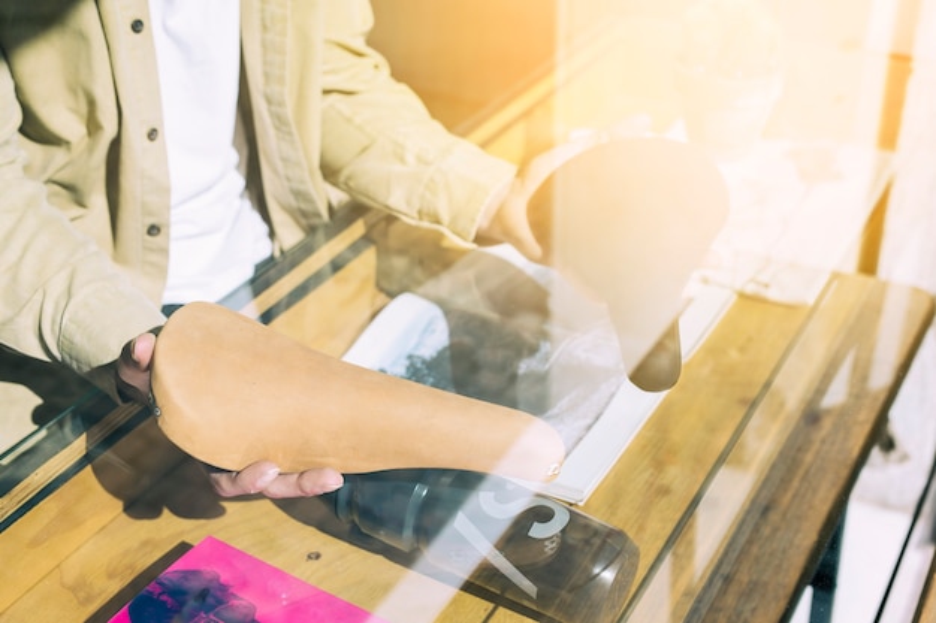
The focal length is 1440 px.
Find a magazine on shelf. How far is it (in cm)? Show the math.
Position in the image: (527, 354)
Edges: (380, 312), (664, 393)
Size in pixels = √((664 - 380)² + (393 - 312)²) = 295 px
Actual size ≈ 22.0 cm
Distance = focal length · actual size / size in pixels = 1440 · 22.0 / 295 = 107.4 cm
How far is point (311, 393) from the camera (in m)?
0.89
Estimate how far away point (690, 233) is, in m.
1.06
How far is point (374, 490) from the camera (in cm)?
90.6
